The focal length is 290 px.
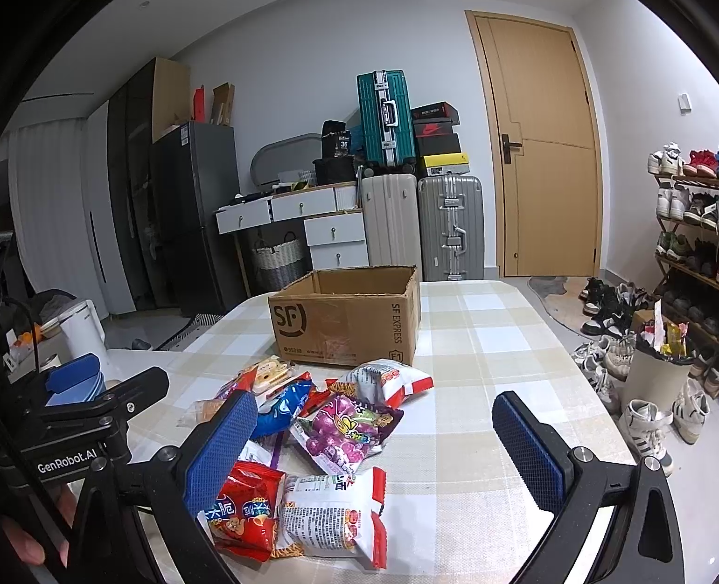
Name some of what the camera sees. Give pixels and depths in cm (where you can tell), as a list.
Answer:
- purple packet [348, 428]: 24.1 cm
- bin [655, 378]

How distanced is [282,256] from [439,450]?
1689 mm

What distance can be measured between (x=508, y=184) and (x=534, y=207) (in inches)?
10.39

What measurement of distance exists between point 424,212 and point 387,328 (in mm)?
1299

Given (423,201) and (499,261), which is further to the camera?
(499,261)

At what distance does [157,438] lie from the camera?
0.269 meters

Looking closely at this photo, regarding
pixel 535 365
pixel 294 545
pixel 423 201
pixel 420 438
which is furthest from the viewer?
pixel 423 201

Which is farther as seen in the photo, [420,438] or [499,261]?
[499,261]

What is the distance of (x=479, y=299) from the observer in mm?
548

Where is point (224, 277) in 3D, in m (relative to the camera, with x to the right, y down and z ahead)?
(-0.987, -0.118, 1.930)

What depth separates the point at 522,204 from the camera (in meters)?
1.778

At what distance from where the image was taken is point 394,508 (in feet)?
0.587

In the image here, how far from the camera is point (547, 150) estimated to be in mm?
1593

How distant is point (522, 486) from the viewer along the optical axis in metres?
0.168

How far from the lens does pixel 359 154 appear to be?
5.296 ft

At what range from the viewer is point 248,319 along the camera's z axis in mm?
614

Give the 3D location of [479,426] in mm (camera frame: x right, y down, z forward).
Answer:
(121, 134, 248)

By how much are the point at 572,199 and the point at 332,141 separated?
1.769 metres
